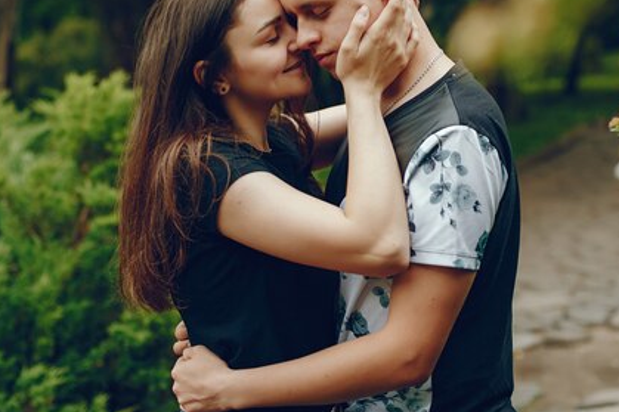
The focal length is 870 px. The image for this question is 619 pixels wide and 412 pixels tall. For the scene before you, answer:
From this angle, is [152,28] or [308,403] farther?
[152,28]

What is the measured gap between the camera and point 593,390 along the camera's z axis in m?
5.55

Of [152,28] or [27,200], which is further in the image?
[27,200]

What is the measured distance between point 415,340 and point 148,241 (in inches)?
28.9

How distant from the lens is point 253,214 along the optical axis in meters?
1.98

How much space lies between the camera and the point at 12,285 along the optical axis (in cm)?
438

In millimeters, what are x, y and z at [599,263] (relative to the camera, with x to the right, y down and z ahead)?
(2807, 559, 8347)

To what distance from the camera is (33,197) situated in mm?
4640

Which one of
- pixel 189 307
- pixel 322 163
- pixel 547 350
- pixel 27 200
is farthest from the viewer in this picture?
pixel 547 350

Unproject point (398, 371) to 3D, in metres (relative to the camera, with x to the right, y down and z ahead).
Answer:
(0.19, 0.36, 1.88)

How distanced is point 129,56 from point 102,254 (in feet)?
32.1

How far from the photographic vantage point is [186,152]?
6.96ft

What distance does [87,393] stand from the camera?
4545 mm

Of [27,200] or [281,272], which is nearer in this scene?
[281,272]

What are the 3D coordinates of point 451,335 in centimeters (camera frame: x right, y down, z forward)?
(33, 30, 201)

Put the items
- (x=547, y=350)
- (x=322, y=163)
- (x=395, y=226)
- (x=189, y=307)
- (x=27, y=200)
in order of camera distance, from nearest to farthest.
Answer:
(x=395, y=226) → (x=189, y=307) → (x=322, y=163) → (x=27, y=200) → (x=547, y=350)

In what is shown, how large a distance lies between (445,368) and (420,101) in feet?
2.07

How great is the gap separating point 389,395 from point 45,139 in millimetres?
3986

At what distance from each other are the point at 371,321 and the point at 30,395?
2375 millimetres

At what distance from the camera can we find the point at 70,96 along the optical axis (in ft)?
16.3

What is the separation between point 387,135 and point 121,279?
93cm

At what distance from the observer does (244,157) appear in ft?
6.92

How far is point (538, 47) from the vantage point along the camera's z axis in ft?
3.70
